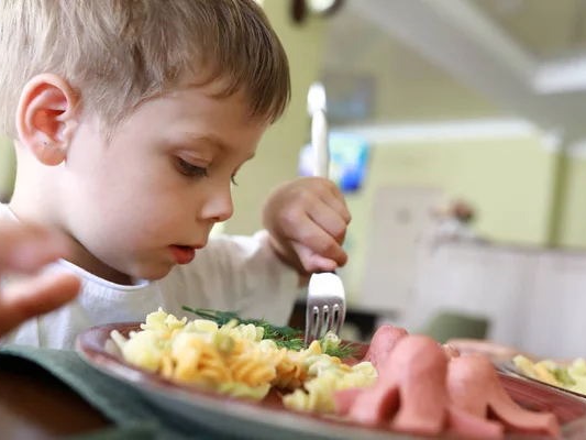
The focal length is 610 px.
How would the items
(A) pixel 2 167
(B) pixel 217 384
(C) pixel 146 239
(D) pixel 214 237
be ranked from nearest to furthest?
(B) pixel 217 384
(C) pixel 146 239
(D) pixel 214 237
(A) pixel 2 167

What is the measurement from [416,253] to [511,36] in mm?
3414

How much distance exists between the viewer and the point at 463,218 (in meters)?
5.15

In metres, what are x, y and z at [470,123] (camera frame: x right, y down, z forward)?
(1.90, -1.04, 6.60)

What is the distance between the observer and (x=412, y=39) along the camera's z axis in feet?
13.0

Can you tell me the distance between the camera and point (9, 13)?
0.63 meters

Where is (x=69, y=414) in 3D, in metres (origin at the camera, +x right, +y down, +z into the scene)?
(-0.11, 0.10, 0.30)

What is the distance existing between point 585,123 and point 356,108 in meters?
2.19

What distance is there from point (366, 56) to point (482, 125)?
89.6 inches

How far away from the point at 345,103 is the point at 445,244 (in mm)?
1944

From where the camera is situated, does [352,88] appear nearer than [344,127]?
Yes

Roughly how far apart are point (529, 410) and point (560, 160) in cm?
650

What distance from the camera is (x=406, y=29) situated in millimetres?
3800

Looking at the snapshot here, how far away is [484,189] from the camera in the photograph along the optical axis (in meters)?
6.71

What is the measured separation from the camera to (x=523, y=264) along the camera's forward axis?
492 cm

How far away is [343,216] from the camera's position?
2.38ft

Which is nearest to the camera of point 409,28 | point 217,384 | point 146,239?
point 217,384

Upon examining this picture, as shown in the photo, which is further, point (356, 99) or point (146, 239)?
point (356, 99)

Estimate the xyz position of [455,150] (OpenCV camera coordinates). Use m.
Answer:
(1.82, -0.78, 6.87)

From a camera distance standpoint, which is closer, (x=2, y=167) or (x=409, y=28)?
(x=409, y=28)

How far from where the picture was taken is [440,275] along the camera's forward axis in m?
5.15

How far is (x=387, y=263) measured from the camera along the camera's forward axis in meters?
7.61

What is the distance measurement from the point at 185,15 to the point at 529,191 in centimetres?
630
